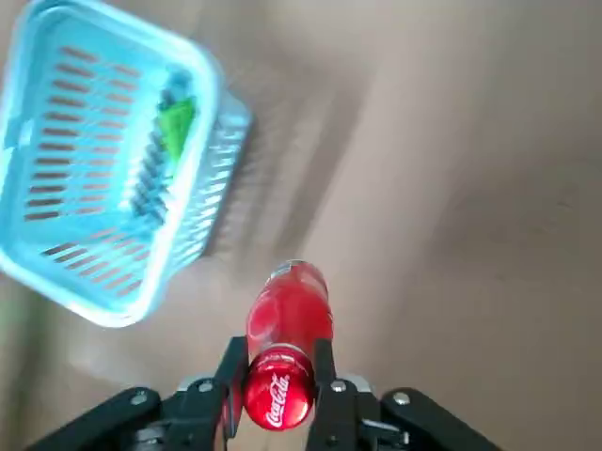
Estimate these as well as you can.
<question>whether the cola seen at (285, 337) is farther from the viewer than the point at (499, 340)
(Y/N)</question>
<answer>N</answer>
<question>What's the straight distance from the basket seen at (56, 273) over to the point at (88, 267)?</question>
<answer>approximately 38 mm</answer>
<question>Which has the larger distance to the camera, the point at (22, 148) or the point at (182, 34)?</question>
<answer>the point at (182, 34)</answer>
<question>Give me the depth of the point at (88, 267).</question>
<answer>approximately 473 mm</answer>
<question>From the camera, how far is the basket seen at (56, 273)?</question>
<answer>approximately 443 mm</answer>
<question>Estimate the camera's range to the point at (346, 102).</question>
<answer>approximately 483 mm</answer>
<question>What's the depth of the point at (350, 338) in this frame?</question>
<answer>approximately 542 mm</answer>
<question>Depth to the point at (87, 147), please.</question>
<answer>approximately 492 mm</answer>
